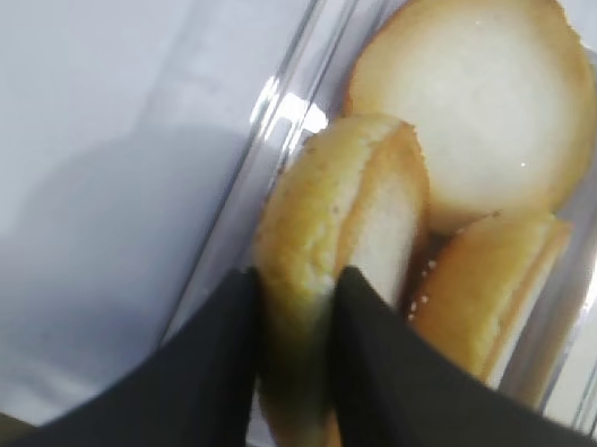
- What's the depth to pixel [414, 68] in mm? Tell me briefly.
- 200 millimeters, roughly.
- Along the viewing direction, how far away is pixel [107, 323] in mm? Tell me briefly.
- Approximately 202 millimeters.
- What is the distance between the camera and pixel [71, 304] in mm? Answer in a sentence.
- That's 199 millimeters.
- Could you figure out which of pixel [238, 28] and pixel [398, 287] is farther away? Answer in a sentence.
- Pixel [238, 28] is the more distant one.
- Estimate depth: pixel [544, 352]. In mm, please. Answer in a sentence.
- I'd say 220 millimeters.
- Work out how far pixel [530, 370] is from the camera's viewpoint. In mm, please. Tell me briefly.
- Around 219 millimeters.
